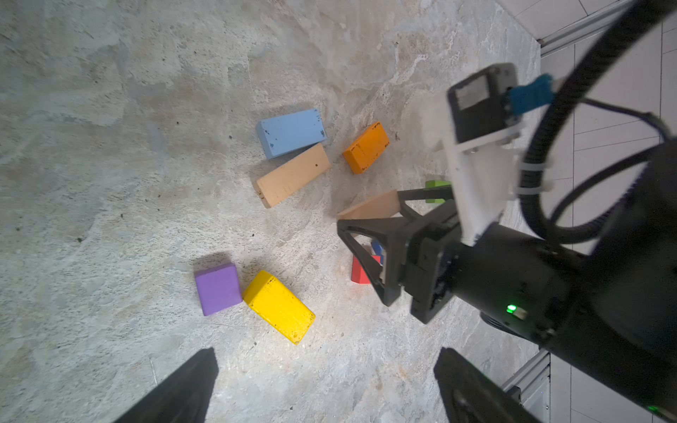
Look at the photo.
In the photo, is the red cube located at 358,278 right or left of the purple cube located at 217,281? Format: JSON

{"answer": "right"}

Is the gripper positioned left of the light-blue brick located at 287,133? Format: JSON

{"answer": false}

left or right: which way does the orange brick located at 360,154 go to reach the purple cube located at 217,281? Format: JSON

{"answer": "left"}

